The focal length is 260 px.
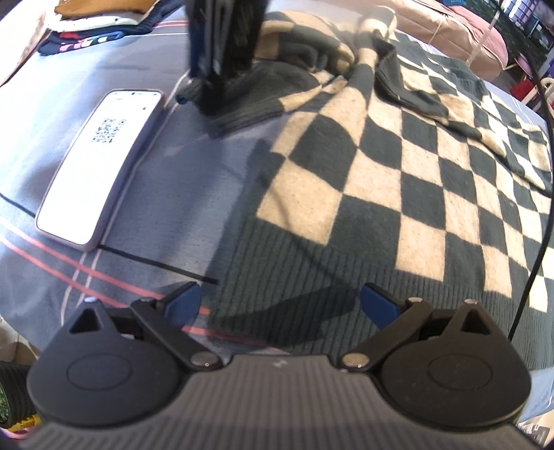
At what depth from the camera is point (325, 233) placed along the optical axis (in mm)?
178

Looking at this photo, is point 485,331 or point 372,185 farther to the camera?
point 372,185

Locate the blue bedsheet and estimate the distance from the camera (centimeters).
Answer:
[173, 194], 18.0 centimeters

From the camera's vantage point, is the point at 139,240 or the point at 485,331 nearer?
the point at 485,331

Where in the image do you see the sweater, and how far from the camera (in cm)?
(399, 167), 22.1 cm

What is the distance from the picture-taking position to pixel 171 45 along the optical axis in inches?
9.99

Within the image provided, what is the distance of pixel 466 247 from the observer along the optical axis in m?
0.20

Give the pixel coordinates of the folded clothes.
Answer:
[95,24]

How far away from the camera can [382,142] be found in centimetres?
22.9

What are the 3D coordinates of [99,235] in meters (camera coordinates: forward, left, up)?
(0.156, 0.133, -0.007)

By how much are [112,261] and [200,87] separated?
5.76 inches

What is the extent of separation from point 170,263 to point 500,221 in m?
0.33

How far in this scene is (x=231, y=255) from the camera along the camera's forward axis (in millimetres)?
170

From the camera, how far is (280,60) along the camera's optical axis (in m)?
0.22

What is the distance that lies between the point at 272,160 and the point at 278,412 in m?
0.16

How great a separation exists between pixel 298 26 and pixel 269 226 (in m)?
0.19

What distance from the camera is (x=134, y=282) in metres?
0.15

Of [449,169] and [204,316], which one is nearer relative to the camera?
[204,316]

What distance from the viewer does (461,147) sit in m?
0.25

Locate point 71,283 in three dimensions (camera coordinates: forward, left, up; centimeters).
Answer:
(14.0, 15.4, -4.2)
